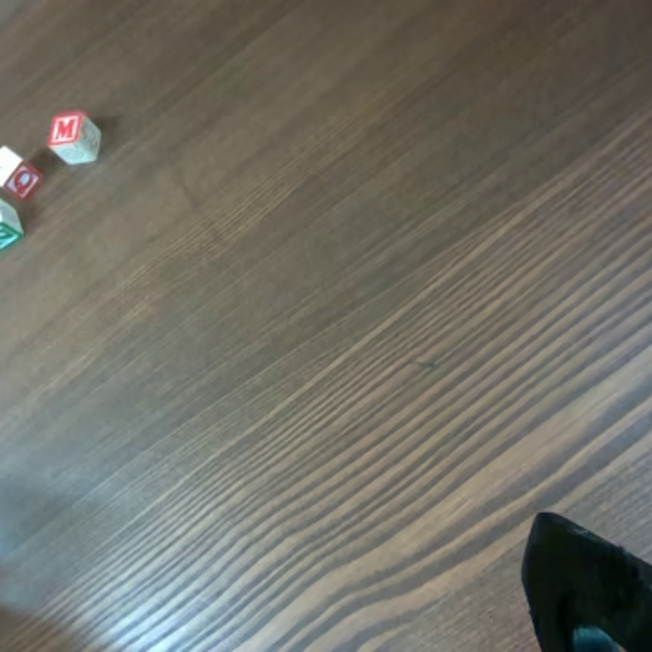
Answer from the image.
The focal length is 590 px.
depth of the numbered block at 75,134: 0.483m
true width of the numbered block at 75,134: 0.041m
